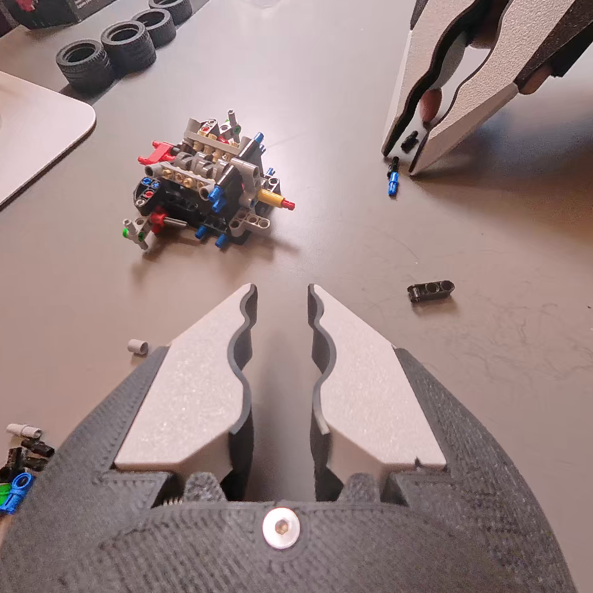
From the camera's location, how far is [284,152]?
242 mm

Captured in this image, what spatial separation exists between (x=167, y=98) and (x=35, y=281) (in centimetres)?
19.5

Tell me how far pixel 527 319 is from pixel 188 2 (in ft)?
1.425

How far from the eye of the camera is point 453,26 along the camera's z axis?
7.26 inches

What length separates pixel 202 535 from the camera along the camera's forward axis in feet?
0.151

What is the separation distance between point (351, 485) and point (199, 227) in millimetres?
188

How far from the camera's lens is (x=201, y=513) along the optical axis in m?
0.049

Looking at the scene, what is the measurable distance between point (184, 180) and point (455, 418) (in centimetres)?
18.1

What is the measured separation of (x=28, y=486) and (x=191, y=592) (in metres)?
0.157

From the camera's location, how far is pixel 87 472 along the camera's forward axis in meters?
0.057

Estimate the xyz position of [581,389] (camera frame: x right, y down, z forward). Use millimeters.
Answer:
(136, 45, 152)

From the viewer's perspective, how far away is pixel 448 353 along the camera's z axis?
6.43 inches

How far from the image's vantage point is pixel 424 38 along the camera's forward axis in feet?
0.632

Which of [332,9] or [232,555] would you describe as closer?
[232,555]

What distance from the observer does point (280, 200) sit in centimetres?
18.9

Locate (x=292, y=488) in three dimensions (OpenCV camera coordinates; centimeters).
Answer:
(-0.2, 8.8, 13.6)

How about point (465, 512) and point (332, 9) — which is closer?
point (465, 512)

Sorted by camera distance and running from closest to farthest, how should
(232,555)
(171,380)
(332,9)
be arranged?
(232,555) → (171,380) → (332,9)

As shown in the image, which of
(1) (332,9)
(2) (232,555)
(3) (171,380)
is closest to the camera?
(2) (232,555)

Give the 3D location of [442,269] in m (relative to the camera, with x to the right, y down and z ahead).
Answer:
(0.085, -0.015, 0.187)

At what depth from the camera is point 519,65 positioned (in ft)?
0.562

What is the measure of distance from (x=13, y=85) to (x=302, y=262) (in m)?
0.347
